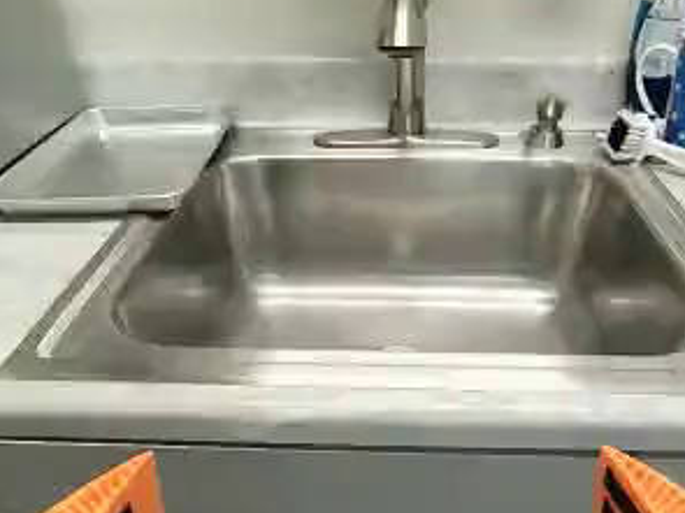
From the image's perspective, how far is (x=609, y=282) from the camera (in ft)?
2.244

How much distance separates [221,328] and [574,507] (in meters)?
0.486

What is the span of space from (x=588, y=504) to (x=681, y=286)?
22.8cm

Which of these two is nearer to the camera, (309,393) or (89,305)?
(309,393)

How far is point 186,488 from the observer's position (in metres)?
0.442

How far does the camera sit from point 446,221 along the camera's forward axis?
0.801 metres

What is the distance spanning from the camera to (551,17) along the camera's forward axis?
32.18 inches

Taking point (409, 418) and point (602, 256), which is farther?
point (602, 256)

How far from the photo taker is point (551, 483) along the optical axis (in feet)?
1.339

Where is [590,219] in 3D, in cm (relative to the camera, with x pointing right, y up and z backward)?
(32.9, 4.8, -73.2)

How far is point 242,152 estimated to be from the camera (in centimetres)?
81.0

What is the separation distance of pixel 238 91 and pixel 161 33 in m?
0.133

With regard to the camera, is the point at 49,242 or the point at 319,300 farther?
the point at 319,300

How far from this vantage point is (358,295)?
834 millimetres

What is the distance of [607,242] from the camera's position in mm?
696

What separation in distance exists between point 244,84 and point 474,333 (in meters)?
0.499

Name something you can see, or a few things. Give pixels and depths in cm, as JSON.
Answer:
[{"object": "sink", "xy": [398, 372], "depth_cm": 41.2}, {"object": "tray", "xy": [107, 161], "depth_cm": 77.0}, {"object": "faucet", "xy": [407, 40], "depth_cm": 54.2}]

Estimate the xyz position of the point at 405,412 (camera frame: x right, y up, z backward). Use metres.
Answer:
(0.045, -0.112, -0.386)
